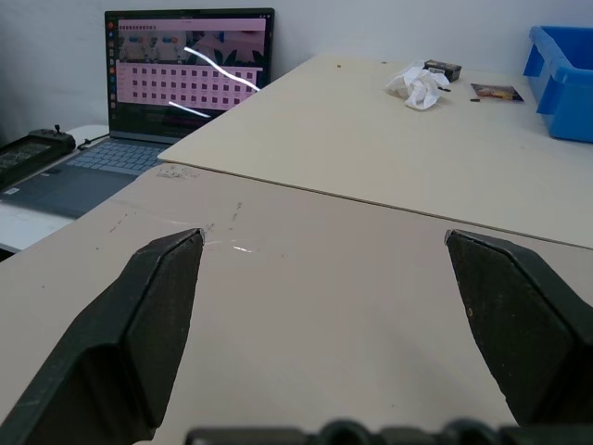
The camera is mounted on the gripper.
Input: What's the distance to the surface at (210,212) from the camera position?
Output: ~9.0 inches
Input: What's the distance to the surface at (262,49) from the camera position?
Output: ~23.8 inches
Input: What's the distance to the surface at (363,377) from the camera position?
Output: ~5.3 inches
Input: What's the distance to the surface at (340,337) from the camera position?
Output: ~5.9 inches
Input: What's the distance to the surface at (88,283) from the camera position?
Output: ~6.9 inches
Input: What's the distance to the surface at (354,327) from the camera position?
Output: ~6.1 inches
